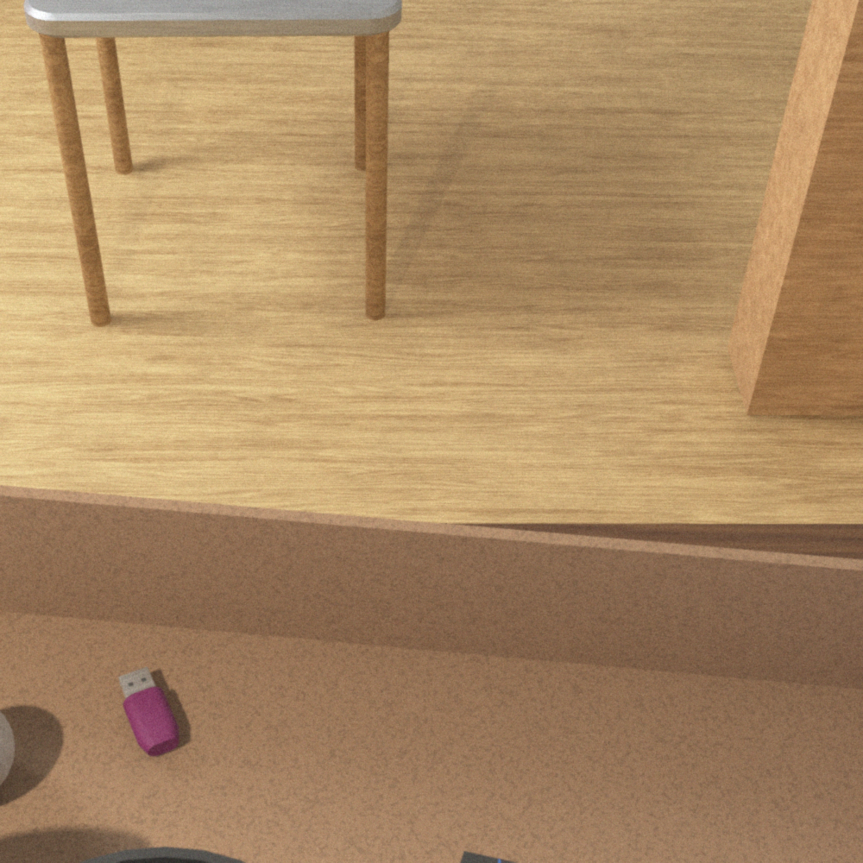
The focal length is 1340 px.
Work out which of the USB stick at 148,713 and the spot at 158,307 is closer to the camera.
Answer:
The USB stick at 148,713
Work out which of the spot at 373,508 and the spot at 711,175 is closer to the camera.
Answer:
The spot at 373,508
Work out which of the spot at 551,783 and the spot at 187,217 is closer to the camera.
Answer:
The spot at 551,783
